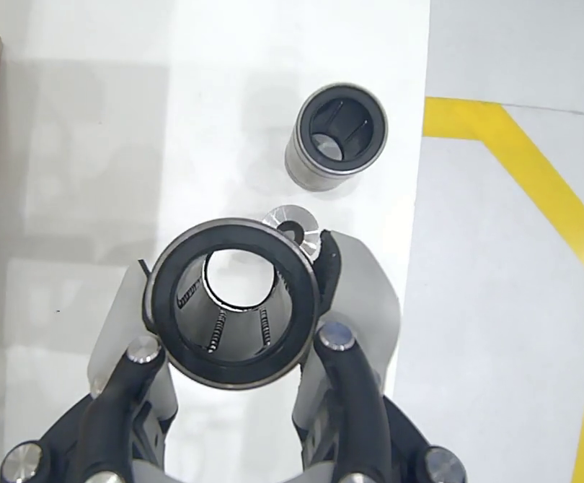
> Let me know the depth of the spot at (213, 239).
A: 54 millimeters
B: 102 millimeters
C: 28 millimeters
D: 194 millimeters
B
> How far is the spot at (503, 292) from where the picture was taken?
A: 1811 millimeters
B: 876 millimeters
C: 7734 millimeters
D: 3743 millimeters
B
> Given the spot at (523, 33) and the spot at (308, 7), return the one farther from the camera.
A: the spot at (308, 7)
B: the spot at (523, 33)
B
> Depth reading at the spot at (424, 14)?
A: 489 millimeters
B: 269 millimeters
B
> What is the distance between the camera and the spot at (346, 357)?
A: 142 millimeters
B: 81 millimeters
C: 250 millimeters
B
